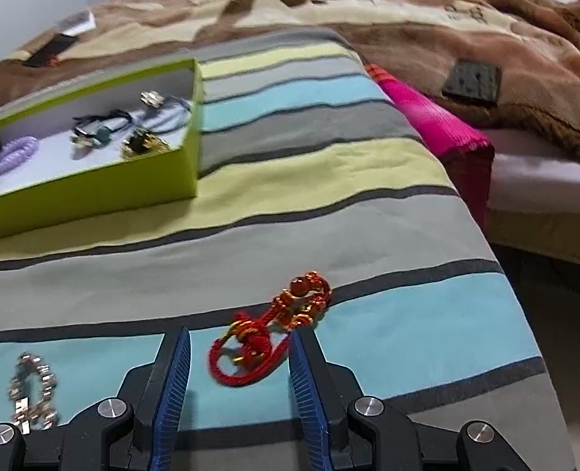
What is the distance between the camera and the pink cloth at [436, 118]? No need to be exact.
Answer: 384 millimetres
how far apart the pink cloth at [436, 118] and the lime green box at [68, 210]
No need to be exact.
Answer: 368 millimetres
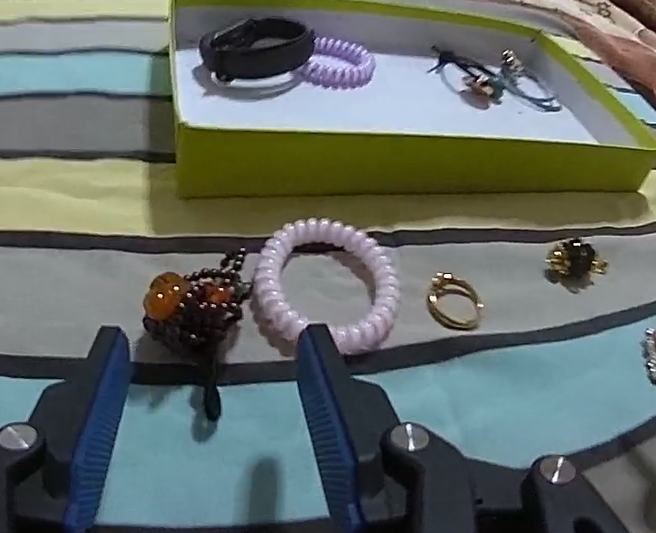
What is the distance between the camera and the lime-green box at [417, 164]? No need to be exact.
Answer: 210 millimetres
how far apart the black-and-gold brooch at [575, 261] and the lime-green box at [417, 164]
No need to be exact.
Answer: 86 millimetres
